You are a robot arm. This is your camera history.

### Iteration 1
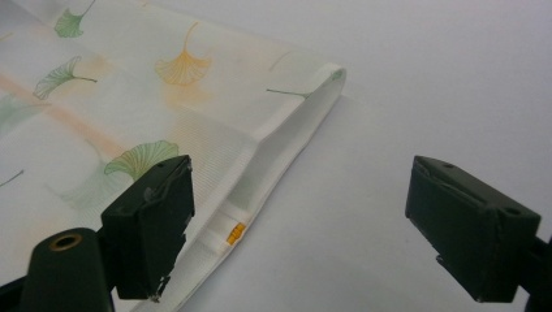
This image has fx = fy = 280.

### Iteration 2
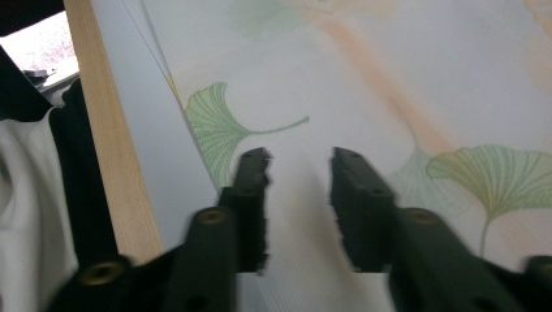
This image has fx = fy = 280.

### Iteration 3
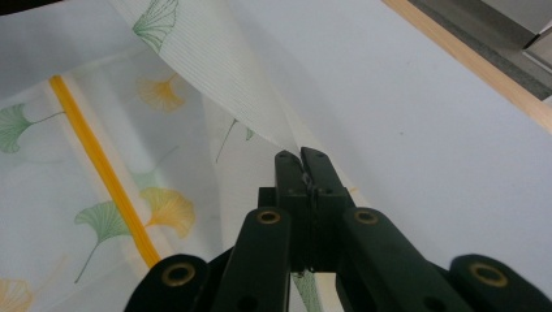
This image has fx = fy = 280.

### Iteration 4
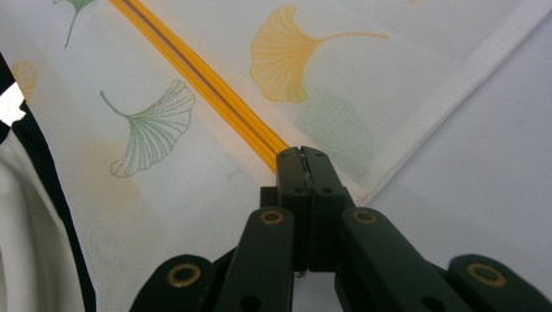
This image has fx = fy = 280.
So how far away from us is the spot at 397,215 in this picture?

3.9 inches

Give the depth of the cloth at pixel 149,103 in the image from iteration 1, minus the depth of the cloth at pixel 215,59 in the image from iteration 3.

2.7 inches

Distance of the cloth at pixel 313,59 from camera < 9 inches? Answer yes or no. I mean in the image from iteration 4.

Yes

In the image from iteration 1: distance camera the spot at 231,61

9.9 inches

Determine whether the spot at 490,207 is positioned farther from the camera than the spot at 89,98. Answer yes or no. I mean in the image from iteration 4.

No

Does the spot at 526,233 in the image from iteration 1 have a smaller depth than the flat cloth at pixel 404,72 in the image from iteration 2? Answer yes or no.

Yes

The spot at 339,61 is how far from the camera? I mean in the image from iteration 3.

12.5 inches

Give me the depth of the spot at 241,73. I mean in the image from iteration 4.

5.3 inches

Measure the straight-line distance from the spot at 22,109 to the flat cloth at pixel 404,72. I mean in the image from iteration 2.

14.9 inches

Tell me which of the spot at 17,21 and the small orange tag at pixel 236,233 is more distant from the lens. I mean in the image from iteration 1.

The spot at 17,21

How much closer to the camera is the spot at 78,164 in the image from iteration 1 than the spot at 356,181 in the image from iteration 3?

1.9 inches

